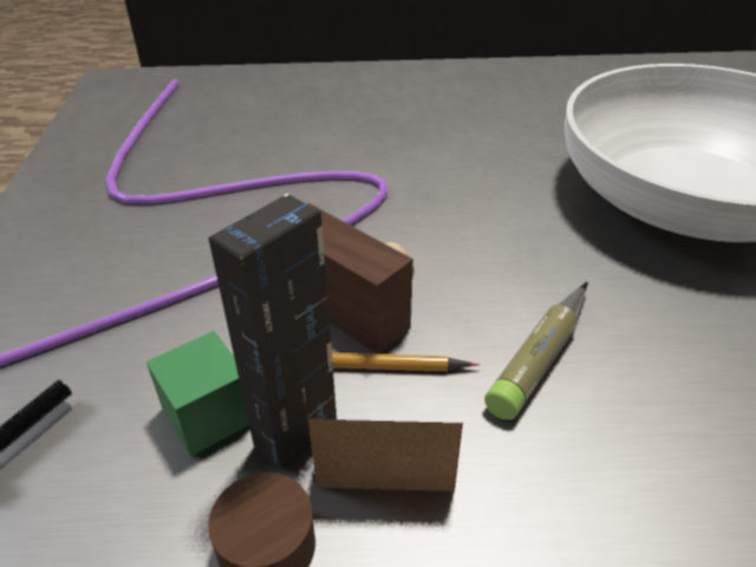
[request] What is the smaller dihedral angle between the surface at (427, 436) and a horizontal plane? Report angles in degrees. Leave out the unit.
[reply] 90
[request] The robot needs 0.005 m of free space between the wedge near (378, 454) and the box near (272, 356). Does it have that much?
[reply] no
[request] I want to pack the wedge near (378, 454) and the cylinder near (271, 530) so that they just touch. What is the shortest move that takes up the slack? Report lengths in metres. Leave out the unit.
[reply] 0.012
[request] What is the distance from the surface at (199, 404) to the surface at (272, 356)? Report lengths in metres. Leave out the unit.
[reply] 0.052
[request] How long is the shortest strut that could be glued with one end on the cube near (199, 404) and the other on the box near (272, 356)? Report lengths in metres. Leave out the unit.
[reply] 0.010
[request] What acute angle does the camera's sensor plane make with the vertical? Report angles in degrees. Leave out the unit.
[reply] 41
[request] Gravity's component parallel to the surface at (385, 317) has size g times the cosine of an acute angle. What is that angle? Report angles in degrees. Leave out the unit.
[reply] 0
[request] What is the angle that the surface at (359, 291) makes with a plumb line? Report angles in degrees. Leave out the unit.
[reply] 0
